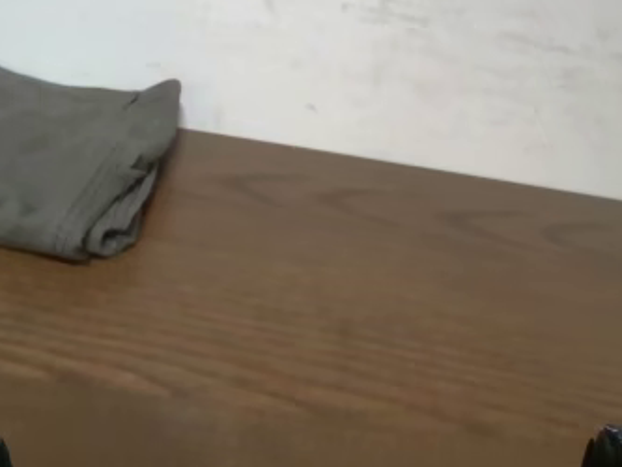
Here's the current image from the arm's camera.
How much distance separates the camera from the spot at [241, 71]?
57.7 centimeters.
Along the viewing direction, how far away is the spot at [378, 183]?
57.4 centimeters.
What distance separates the spot at [520, 71] from the camera?
57.6 centimeters.
Distance between the spot at [518, 311] and the spot at [615, 178] please
28.1 centimeters.
Quick one: depth of the spot at [615, 178]?
63.5 centimeters.
